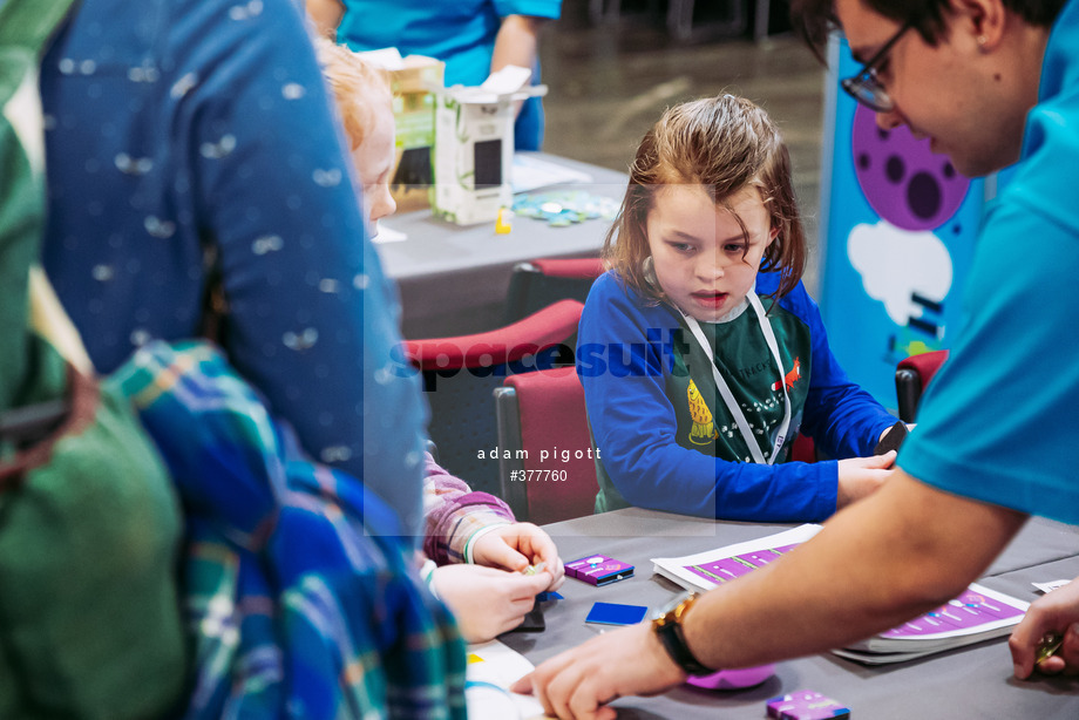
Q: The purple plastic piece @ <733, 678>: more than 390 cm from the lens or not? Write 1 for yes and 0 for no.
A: 0
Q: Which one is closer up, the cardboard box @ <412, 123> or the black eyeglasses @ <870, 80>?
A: the black eyeglasses
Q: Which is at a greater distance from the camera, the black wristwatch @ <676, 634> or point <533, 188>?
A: point <533, 188>
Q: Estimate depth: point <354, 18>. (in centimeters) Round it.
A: 366 cm
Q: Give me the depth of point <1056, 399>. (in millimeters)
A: 1410 mm
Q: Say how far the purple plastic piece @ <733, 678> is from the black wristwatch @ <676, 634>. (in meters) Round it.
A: 0.10 m
